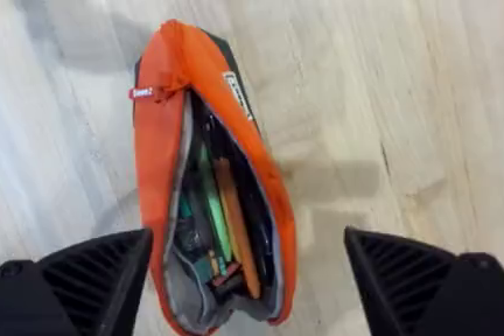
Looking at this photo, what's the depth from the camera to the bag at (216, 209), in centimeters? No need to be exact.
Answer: About 32 cm.
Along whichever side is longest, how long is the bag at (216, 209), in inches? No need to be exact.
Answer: I'd put the bag at (216, 209) at 8 in.
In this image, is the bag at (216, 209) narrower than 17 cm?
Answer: Yes.
